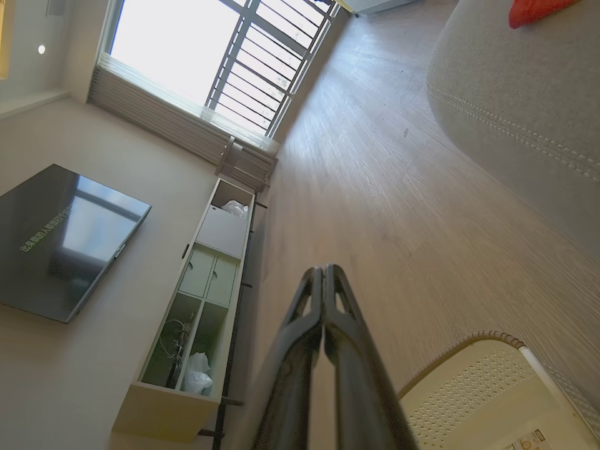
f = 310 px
<question>Would you say point (485, 57) is behind point (328, 19), depth-wise, from the camera's view? Reply YES or NO.</question>
<answer>NO</answer>
<question>How distant is point (203, 47) from point (146, 51) in feet? Round it. Write numbers in words.</question>
<answer>Two feet</answer>
<question>Give me the range from the camera to point (145, 99). (Unit: feet) Round it. Write numbers in words.</question>
<answer>Eleven feet</answer>
